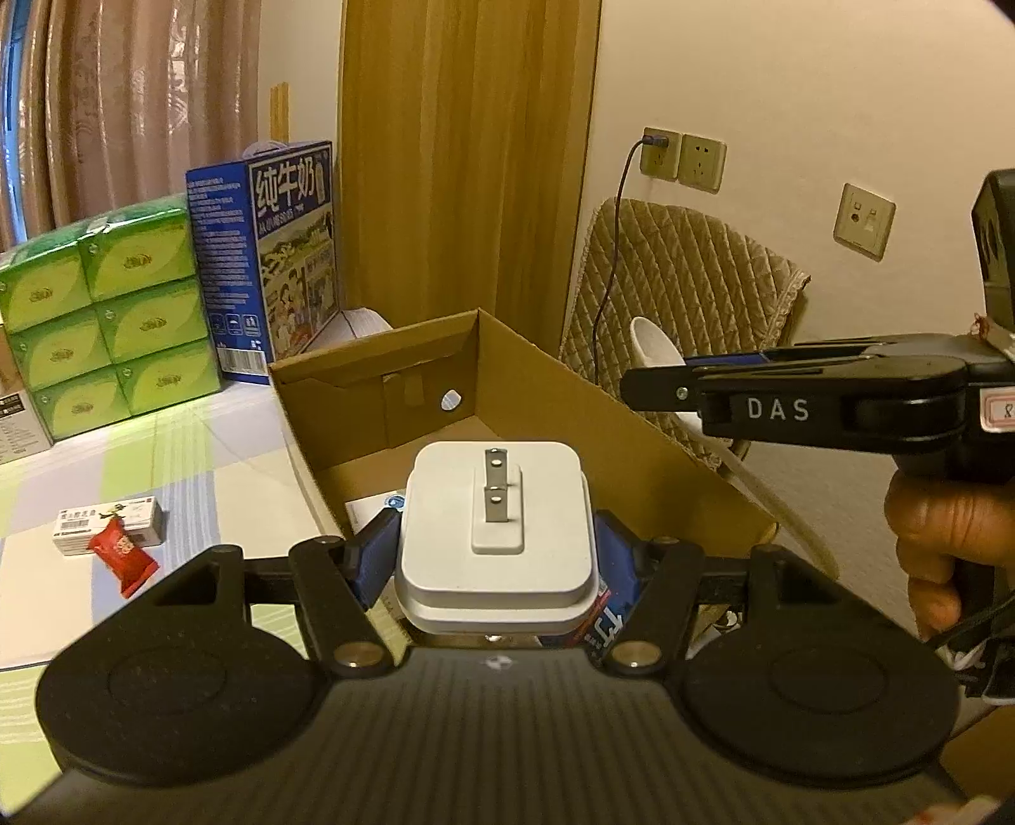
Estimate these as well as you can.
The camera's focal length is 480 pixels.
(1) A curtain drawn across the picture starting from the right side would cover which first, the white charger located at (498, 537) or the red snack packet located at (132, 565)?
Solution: the white charger
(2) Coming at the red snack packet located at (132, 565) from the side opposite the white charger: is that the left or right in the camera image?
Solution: left
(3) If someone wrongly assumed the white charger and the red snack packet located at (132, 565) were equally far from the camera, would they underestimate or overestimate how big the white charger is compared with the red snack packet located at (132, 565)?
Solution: overestimate
